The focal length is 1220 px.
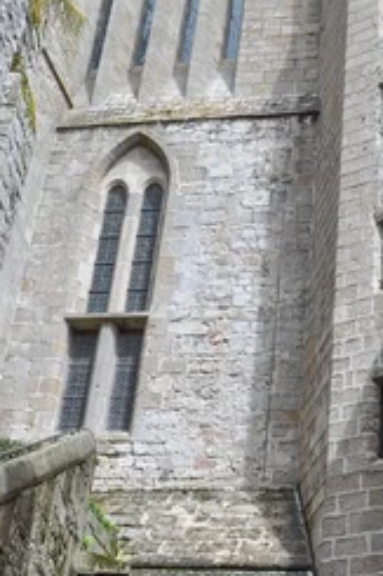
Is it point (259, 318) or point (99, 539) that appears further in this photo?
point (259, 318)

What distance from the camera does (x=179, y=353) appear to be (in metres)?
15.5

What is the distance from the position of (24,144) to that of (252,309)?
15.3 feet

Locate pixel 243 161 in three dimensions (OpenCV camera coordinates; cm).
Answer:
(73, -179, 1705)

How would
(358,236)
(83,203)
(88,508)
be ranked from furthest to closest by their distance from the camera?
1. (83,203)
2. (358,236)
3. (88,508)

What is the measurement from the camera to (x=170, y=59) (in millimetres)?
19170

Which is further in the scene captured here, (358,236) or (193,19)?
(193,19)

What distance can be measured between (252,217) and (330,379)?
388 cm

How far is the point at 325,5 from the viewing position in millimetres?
18046

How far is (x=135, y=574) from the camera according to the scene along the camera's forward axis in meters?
12.5

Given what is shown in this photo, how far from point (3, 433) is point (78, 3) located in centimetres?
790

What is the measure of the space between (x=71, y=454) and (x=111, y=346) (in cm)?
581

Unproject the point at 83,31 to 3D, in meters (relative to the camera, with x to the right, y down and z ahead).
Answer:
(-1.75, -4.14, 19.61)

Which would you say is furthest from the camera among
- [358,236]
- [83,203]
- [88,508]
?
[83,203]

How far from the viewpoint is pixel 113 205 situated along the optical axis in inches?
687

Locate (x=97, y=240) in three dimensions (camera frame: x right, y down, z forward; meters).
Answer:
(-1.31, -0.67, 17.18)

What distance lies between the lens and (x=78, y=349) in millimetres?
16299

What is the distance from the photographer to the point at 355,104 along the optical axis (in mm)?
15017

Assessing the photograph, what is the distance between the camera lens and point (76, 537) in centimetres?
1065

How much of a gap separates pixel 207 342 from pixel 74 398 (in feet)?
6.18

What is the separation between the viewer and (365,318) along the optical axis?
13071 millimetres

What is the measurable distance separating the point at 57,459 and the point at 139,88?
10.2 m

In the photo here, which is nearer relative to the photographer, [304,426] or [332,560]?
[332,560]
